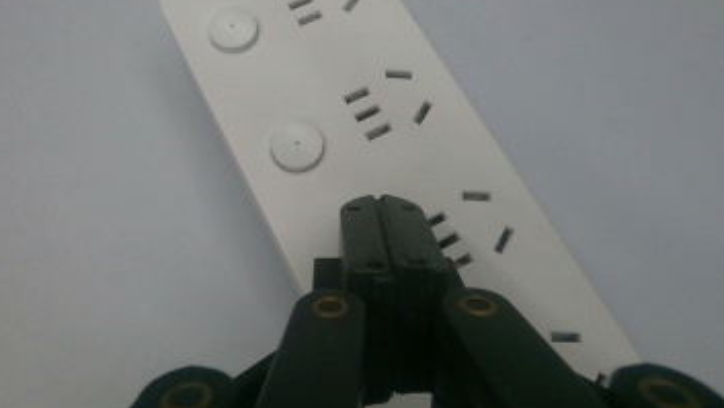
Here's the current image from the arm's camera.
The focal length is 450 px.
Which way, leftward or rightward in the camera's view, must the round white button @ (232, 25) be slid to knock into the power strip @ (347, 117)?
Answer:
rightward
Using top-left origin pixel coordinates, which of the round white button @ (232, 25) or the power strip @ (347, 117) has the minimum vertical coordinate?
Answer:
the round white button
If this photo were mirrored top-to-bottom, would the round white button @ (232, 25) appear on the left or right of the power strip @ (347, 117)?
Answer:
left
